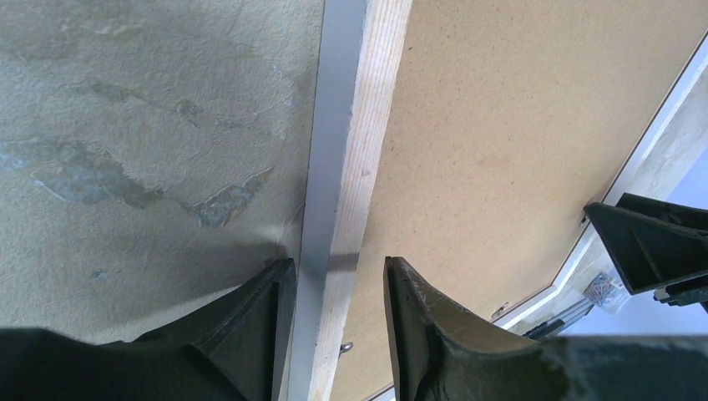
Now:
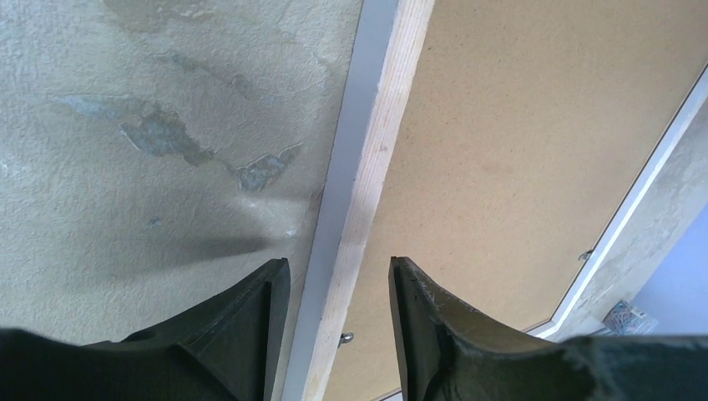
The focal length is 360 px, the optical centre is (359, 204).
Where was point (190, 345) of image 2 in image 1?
on the gripper
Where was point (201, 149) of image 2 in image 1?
[146, 189]
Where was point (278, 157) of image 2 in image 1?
[242, 187]
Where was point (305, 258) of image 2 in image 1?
hidden
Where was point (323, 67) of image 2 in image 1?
[289, 81]
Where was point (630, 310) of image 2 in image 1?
[610, 281]
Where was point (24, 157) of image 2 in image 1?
out of view
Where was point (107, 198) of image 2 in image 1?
[30, 258]
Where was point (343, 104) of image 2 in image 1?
[316, 120]
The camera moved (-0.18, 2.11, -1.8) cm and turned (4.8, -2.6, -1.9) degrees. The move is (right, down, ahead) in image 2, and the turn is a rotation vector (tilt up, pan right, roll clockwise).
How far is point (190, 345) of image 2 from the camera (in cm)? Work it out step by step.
Match in image 1: it moves with the camera, so can't triangulate
Depth ≈ 6.3 cm
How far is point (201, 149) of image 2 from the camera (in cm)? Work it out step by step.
Match in image 1: (146, 189)
Lens distortion: small
With the camera's turn undone = (146, 189) rotated by (-4.8, 2.6, 1.9) degrees = (168, 213)
Disparity in y = 213 - 149 = 64 px
Pixels from centre = 213 - 204 = 9 px
Depth = (focal length · move down - pixels from centre · move ahead) / disparity = (360 · 2.11 - 9 · (-1.8)) / 64 = (759.6 - (-16.2)) / 64 = 775.8 / 64 = 12.1 cm
